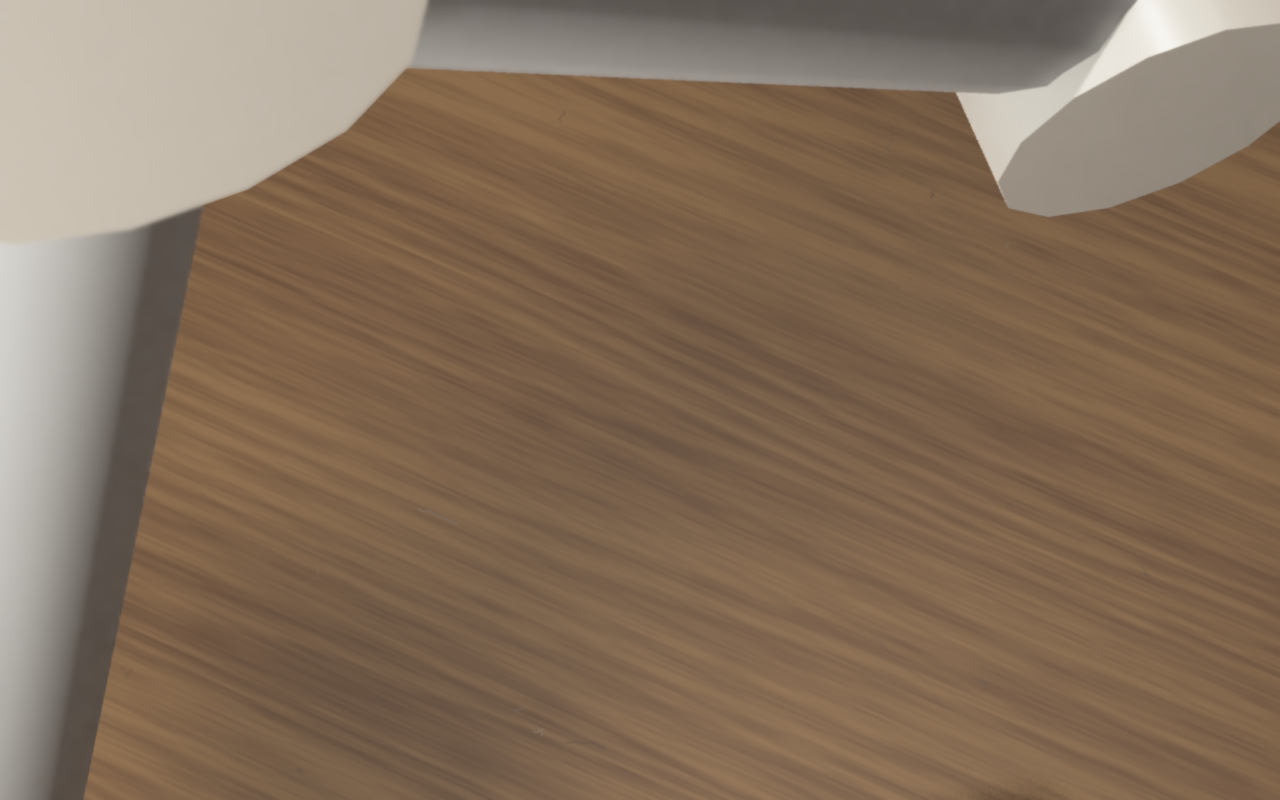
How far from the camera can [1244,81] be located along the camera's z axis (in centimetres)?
52.4

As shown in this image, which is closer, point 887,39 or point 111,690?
point 887,39

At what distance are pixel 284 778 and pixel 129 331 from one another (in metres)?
0.488

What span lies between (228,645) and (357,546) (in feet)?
0.135

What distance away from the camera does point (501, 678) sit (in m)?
0.875

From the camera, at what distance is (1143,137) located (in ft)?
1.739

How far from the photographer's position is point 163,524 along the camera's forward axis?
0.890 meters

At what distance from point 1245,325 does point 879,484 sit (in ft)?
0.345

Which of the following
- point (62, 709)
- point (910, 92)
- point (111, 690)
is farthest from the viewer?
point (910, 92)

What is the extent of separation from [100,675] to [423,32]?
0.166 metres

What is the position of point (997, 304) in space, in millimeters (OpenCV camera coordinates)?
(93, -25, 910)

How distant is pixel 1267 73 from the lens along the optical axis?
525 millimetres

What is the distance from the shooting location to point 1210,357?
0.904m

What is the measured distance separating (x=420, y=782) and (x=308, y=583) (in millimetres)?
60

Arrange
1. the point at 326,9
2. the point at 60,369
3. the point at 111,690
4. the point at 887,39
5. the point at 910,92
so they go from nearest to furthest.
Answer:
the point at 326,9
the point at 60,369
the point at 887,39
the point at 111,690
the point at 910,92

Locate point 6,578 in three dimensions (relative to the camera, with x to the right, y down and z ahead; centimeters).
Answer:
(-8.0, 2.3, 44.2)

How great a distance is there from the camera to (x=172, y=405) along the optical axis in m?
0.902

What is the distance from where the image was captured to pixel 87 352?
0.389m

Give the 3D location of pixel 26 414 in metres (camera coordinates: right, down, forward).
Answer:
(-0.070, 0.002, 0.399)

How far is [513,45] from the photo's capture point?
15.09 inches

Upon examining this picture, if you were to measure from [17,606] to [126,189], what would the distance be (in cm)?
12.7
